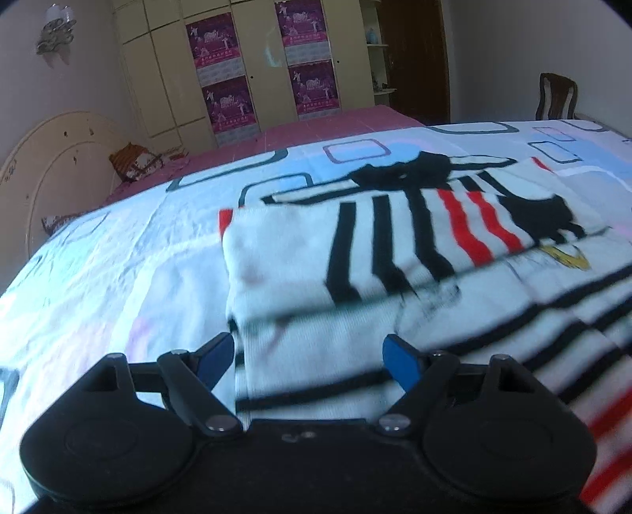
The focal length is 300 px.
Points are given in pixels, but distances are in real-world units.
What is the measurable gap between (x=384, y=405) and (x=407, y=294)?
0.082m

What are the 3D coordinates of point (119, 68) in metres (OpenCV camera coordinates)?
(-1.422, -1.495, 1.480)

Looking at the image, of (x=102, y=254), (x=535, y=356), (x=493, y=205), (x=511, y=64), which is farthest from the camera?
(x=511, y=64)

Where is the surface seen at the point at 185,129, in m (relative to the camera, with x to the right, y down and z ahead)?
(-1.001, -1.114, 2.046)

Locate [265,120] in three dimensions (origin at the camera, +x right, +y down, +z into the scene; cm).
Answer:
(-34.6, -118.9, 215.2)

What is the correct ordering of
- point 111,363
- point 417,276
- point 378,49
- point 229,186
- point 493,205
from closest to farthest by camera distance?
point 111,363, point 417,276, point 493,205, point 229,186, point 378,49

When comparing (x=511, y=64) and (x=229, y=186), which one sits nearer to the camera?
(x=229, y=186)

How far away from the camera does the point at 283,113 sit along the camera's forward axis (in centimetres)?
214.4

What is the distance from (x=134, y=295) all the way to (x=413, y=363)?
0.256m

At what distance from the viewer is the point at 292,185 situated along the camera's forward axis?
0.388 meters

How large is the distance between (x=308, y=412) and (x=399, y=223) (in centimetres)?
18.6

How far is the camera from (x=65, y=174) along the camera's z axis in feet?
3.092

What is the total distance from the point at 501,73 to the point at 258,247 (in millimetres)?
2889

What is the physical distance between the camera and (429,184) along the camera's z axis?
31.8 cm

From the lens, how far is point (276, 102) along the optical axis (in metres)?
2.081

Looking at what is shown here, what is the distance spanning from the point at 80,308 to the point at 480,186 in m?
0.483

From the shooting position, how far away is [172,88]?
1.811 meters

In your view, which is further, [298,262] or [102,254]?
[102,254]

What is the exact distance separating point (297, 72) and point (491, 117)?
188.2 centimetres

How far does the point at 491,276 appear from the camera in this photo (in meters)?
0.192

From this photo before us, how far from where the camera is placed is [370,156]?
0.430 meters

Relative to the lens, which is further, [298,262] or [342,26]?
[342,26]

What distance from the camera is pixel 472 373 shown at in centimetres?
8.1
